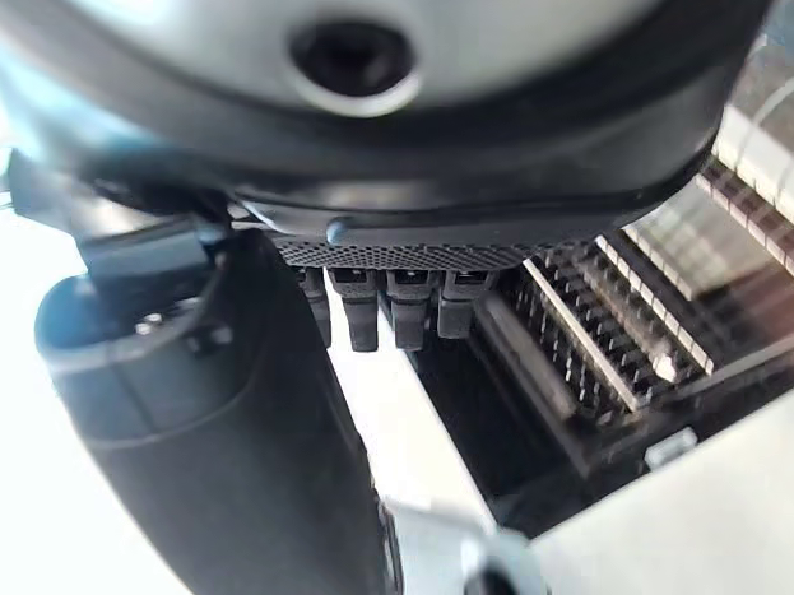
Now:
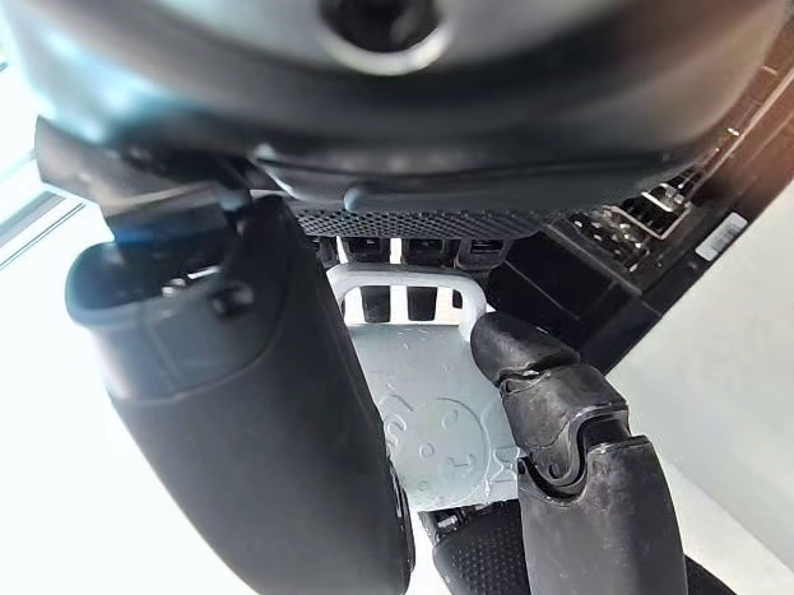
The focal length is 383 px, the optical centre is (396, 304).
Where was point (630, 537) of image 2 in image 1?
out of view
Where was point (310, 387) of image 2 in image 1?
on the gripper
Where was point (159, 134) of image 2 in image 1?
on the gripper
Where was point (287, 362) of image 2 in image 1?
on the gripper
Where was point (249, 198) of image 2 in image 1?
on the gripper
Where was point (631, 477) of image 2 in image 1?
out of view
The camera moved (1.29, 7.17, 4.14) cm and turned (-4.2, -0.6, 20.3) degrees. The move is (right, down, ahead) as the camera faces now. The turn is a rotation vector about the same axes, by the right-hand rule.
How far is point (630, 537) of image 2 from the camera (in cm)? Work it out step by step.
Match in image 1: out of view, so can't triangulate
Estimated depth ≈ 9.4 cm
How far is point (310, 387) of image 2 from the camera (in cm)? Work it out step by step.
Match in image 1: it moves with the camera, so can't triangulate
Estimated depth ≈ 6.2 cm
